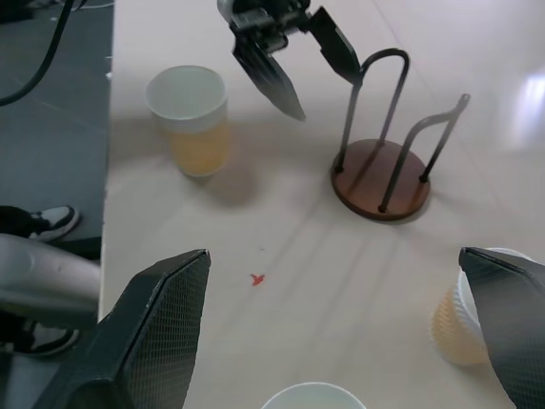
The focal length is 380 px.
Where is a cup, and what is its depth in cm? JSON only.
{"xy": [187, 94], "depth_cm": 35.9}
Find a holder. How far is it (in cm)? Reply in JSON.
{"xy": [382, 185], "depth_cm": 39.3}
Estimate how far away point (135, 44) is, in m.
0.51
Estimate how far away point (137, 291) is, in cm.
7.3
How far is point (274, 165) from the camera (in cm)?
40.6
